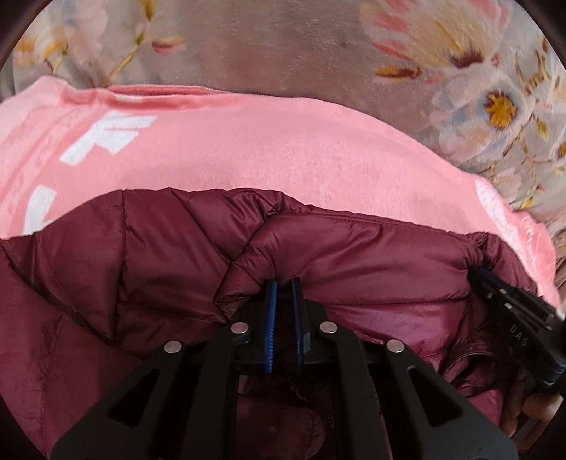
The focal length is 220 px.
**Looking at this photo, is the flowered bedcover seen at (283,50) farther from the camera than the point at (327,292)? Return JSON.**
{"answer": true}

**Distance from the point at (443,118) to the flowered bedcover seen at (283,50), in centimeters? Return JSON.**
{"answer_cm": 23.2}

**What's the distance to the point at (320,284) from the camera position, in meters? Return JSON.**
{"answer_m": 0.111}

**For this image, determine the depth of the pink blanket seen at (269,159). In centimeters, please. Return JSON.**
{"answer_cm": 15.9}

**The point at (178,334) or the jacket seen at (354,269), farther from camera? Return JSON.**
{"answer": "jacket seen at (354,269)"}

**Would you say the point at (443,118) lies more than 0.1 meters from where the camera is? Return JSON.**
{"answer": true}

